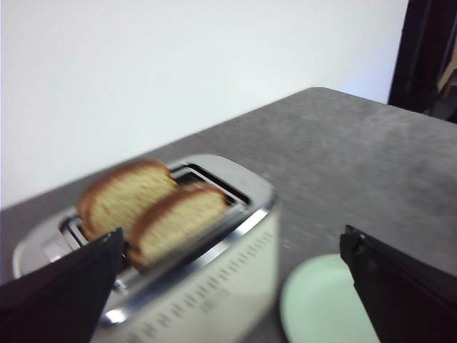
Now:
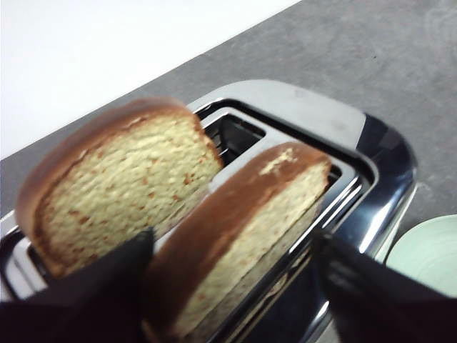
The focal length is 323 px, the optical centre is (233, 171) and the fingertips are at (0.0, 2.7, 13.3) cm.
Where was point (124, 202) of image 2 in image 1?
[126, 206]
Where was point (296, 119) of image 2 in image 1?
[222, 176]
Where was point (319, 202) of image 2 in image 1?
[222, 215]
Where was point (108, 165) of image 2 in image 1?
[122, 186]
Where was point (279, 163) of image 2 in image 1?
[195, 188]
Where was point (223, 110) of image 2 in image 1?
[188, 169]
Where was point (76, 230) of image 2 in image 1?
[103, 216]
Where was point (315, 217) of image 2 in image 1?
[219, 222]
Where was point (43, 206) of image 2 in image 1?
[91, 200]
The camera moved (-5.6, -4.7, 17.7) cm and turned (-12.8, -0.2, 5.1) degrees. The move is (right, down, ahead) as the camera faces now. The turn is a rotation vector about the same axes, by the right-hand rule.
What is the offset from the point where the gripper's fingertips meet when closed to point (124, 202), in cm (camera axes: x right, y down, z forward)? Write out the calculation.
In image 1: (126, 206)
Lens distortion: small
With the camera's turn undone = (126, 206) rotated by (12.8, 0.2, -5.1) degrees = (128, 143)
Parallax in y = 143 − 202 = -59 px
Pixels from centre = 143 − 171 = -28 px
Depth = (focal length × move down − pixels from centre × move ahead) ÷ parallax = (323 × (-4.7) − (-28) × 17.7) ÷ (-59) = (-1518.1 − (-495.6)) ÷ (-59) = -1022.5 ÷ (-59) = 17.3 cm
Right of the camera = (x − centre x) × depth ÷ focal length = (124 − 233) × 17.3 ÷ 323 = -5.8 cm
Down from the camera = (y − centre y) × depth ÷ focal length = (202 − 171) × 17.3 ÷ 323 = 1.7 cm
From the fingertips = (right, down, depth) − fingertips = (-5.8, 1.7, 17.3) − (0.0, 2.7, 13.3) = (-5.8, -1.0, 4.0) cm
Between the fingers? no
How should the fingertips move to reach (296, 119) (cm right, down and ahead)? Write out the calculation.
In image 1: (222, 176)
Lens distortion: small
With the camera's turn undone = (222, 176) rotated by (12.8, 0.2, -5.1) degrees = (220, 104)
Parallax in x = 220 − 296 = -76 px
Pixels from centre = 220 − 233 = -13 px
Depth = (focal length × move right − pixels from centre × move ahead) ÷ parallax = (323 × (-5.6) − (-13) × 17.7) ÷ (-76) = (-1808.8 − (-230.1)) ÷ (-76) = -1578.7 ÷ (-76) = 20.8 cm
Right of the camera = (x − centre x) × depth ÷ focal length = (296 − 233) × 20.8 ÷ 323 = 4.1 cm
Down from the camera = (y − centre y) × depth ÷ focal length = (119 − 171) × 20.8 ÷ 323 = -3.3 cm
From the fingertips = (right, down, depth) − fingertips = (4.1, -3.3, 20.8) − (0.0, 2.7, 13.3) = (4.1, -6.0, 7.5) cm
Between the fingers? no
